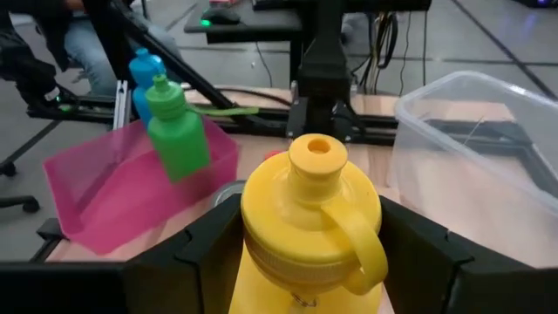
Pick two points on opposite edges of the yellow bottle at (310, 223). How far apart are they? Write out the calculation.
Real span ≈ 4.1 cm
Edges: (244, 223), (380, 223)
Span in pixels = 380 - 244 = 136 px
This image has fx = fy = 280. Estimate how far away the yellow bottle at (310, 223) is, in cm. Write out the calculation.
Distance = focal length × real span / span in pixels = 280 × 4.1 / 136 = 8.4 cm
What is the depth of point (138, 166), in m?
0.522
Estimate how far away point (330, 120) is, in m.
0.534
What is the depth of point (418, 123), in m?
0.352
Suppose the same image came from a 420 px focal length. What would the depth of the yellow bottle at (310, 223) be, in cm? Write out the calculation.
Distance = focal length × real span / span in pixels = 420 × 4.1 / 136 = 12.7 cm
